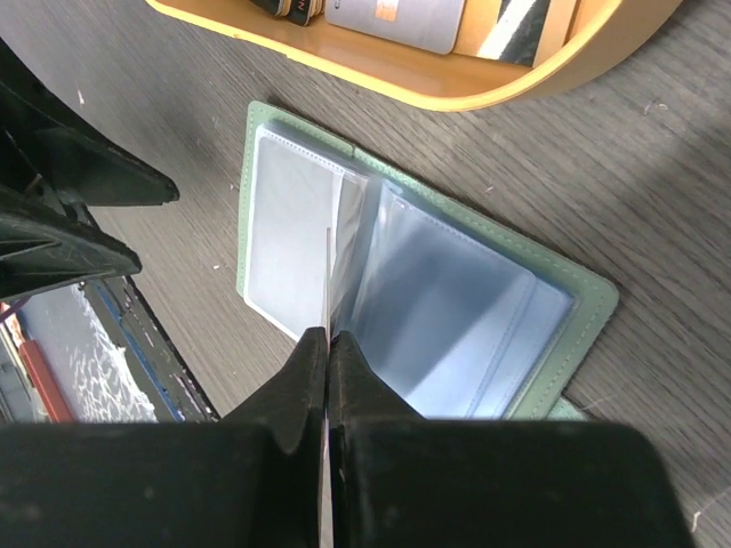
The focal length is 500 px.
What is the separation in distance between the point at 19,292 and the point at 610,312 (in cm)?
24.8

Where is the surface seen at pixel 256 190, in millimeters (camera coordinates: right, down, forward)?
(-47, -36, 209)

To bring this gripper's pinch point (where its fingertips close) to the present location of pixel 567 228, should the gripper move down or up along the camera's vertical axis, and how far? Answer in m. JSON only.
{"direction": "up", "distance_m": 0.032}

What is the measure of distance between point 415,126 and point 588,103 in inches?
2.16

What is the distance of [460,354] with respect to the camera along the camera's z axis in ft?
0.554

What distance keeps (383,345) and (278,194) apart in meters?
0.074

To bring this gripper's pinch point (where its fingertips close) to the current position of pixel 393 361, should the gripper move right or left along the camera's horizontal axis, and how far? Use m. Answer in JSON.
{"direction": "right", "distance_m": 0.022}

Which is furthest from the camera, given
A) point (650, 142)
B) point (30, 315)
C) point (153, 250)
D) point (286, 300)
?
point (30, 315)

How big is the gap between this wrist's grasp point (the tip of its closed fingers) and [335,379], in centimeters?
4.9

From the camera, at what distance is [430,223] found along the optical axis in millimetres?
159

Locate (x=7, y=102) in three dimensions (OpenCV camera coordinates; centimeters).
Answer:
(-16.9, -8.1, 22.2)

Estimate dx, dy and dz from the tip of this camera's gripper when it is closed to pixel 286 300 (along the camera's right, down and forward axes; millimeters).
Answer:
(-25, -8, 76)

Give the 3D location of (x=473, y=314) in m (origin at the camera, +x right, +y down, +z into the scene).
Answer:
(0.034, 0.013, 0.160)

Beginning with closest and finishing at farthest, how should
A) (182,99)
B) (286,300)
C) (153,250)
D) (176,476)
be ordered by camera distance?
(176,476) → (286,300) → (182,99) → (153,250)

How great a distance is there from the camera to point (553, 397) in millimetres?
154

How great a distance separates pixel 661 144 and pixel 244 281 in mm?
181

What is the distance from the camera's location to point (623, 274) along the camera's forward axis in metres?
0.134

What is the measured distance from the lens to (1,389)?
11.302 feet

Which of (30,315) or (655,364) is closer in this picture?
(655,364)

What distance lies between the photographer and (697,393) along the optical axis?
131 millimetres

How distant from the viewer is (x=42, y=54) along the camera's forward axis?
0.385m

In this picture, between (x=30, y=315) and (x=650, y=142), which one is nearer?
(x=650, y=142)

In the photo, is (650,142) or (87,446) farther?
(650,142)

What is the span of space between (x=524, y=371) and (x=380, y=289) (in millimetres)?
56

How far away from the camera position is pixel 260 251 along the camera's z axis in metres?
0.222

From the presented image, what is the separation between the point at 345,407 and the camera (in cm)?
8.6

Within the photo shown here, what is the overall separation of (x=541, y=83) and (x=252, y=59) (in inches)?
6.00
